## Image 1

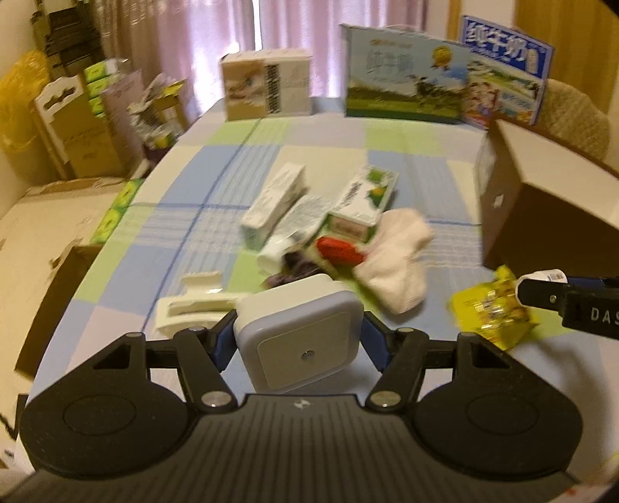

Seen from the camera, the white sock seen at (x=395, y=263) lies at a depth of 9.2 inches.
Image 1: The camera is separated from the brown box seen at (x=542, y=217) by 8.4 inches.
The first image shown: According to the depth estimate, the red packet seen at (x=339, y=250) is 10.4 inches from the camera.
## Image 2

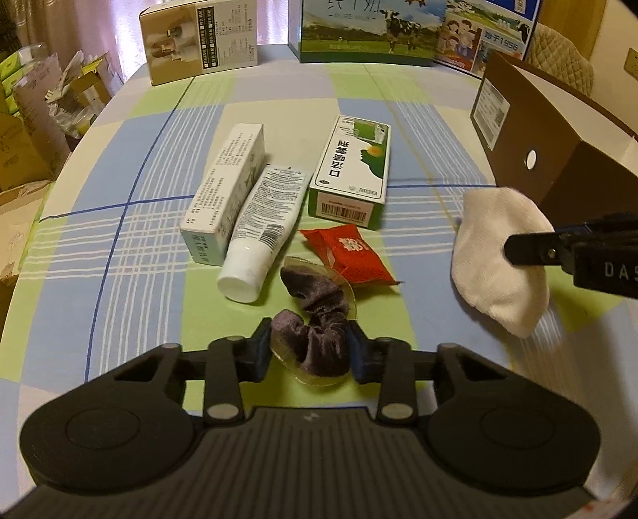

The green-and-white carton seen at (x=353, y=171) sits 8.8 inches from the camera.
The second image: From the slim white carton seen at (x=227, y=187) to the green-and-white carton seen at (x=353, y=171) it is 3.8 inches.
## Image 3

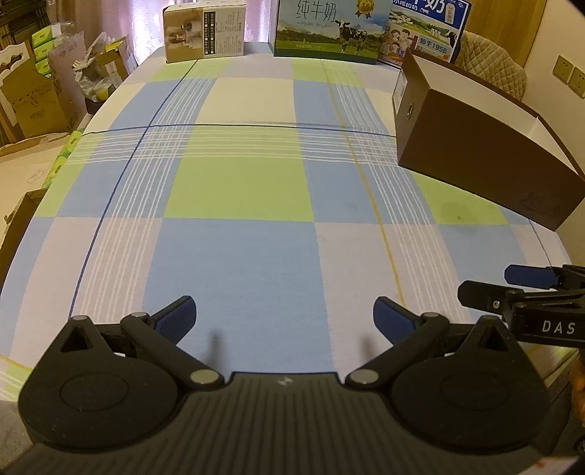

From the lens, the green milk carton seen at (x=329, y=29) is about 19.9 inches away.
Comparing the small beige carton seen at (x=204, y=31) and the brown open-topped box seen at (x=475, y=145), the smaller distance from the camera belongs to the brown open-topped box.
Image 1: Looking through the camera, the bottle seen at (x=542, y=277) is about 6.1 inches away.
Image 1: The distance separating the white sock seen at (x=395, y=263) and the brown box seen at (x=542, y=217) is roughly 6.6 inches.
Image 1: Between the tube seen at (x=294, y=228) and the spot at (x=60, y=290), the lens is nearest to the tube seen at (x=294, y=228).
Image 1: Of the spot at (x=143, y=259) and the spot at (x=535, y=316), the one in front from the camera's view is the spot at (x=535, y=316).
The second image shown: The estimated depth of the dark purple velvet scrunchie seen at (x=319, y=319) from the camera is 5.7 inches.
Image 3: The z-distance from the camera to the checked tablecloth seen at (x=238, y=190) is 11.1 inches.
